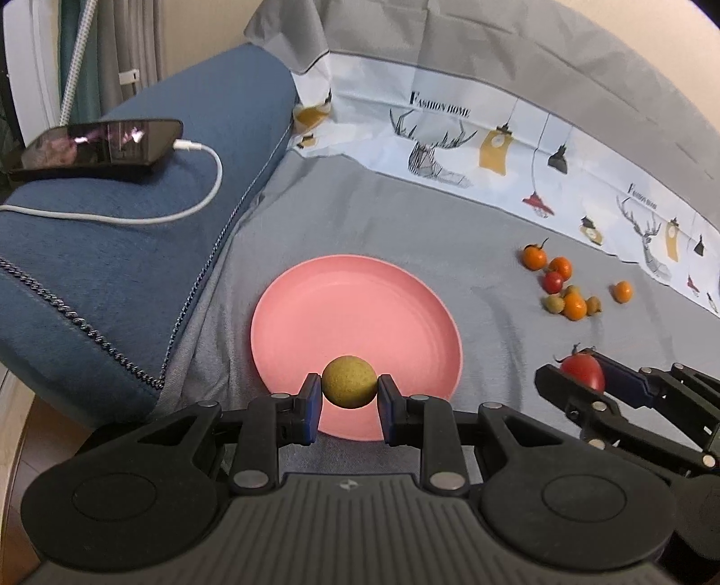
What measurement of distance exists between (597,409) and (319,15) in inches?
27.36

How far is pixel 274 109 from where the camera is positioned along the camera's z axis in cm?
42.1

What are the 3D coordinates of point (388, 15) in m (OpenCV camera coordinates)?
(0.068, -0.537, 0.457)

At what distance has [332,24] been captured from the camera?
46.4 cm

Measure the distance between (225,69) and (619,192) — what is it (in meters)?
0.897

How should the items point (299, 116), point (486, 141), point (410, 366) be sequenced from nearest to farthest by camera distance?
point (410, 366)
point (299, 116)
point (486, 141)

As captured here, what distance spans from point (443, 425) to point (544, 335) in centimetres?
36.5

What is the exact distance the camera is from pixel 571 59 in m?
0.449

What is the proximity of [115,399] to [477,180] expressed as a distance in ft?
2.095

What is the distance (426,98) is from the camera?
56.4cm

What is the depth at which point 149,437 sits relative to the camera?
72 mm

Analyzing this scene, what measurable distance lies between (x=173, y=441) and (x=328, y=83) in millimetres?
597

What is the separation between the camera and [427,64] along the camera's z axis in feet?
1.696

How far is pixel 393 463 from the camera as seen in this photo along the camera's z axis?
0.261m

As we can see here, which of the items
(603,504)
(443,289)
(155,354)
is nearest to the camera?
(603,504)

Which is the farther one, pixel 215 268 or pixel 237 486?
pixel 215 268

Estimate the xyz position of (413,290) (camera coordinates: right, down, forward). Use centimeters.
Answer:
(6.7, -1.1, 35.9)

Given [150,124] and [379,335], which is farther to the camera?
[379,335]

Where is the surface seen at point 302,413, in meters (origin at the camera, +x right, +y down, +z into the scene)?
(-0.016, 0.036, 0.102)

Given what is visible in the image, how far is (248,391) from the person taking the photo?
0.261 m

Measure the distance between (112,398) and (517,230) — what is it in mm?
585

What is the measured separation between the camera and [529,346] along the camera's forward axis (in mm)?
359

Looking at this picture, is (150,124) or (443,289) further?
(443,289)
